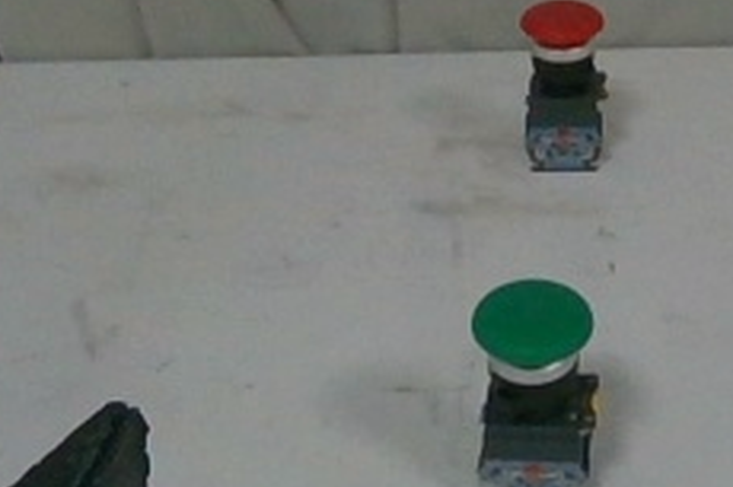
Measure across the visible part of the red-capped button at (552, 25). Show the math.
Physical span ≈ 3.7 cm
Edge pixels: (521, 25), (603, 25)
Apparent span = 603 - 521 = 82 px
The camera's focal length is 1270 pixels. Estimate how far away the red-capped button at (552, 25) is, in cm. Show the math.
Depth = focal length × physical span / apparent span = 1270 × 3.7 / 82 = 57.3 cm
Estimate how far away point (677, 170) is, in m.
0.604
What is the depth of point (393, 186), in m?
0.599
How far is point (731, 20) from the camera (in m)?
0.693
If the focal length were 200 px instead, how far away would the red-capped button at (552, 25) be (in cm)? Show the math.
Depth = focal length × physical span / apparent span = 200 × 3.7 / 82 = 9.0 cm
